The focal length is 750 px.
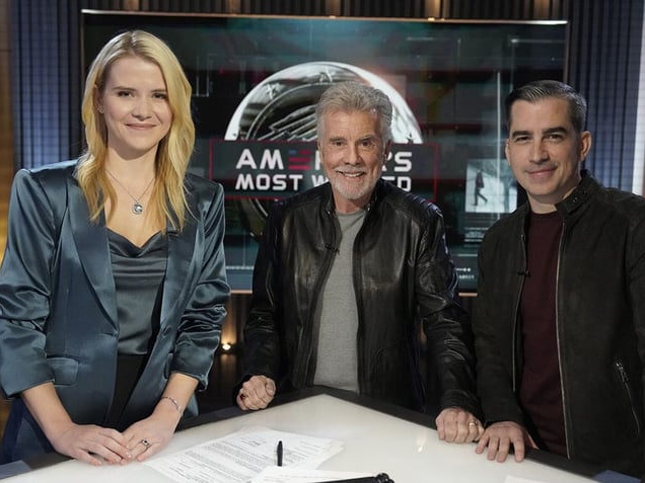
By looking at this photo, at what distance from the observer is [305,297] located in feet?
6.99

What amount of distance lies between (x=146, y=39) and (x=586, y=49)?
4.57 meters

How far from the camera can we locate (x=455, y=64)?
18.2 ft

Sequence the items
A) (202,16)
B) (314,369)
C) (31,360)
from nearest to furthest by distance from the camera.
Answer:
(31,360), (314,369), (202,16)

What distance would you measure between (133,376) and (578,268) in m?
1.08

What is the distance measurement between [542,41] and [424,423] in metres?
4.47

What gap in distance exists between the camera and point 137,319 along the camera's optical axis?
5.58 ft

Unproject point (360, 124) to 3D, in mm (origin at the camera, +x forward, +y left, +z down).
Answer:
(2045, -104, -322)

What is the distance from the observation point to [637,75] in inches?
216

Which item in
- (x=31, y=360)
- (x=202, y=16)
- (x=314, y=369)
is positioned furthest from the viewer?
(x=202, y=16)

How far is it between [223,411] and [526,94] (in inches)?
41.4

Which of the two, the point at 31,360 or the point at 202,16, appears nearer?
the point at 31,360

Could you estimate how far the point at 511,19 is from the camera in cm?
551

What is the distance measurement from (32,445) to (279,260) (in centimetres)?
84

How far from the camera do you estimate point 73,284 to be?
1.65 meters

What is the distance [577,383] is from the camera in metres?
1.76

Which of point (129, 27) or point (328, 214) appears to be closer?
point (328, 214)

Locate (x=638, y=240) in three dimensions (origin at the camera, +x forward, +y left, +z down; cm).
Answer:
(171, -72, 0)

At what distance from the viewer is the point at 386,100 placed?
2.10 meters

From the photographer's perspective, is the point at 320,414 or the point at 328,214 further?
the point at 328,214

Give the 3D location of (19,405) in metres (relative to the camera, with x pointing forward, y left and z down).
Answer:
(1.72, 0.70, 0.38)

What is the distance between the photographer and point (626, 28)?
215 inches

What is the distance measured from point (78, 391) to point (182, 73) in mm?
764
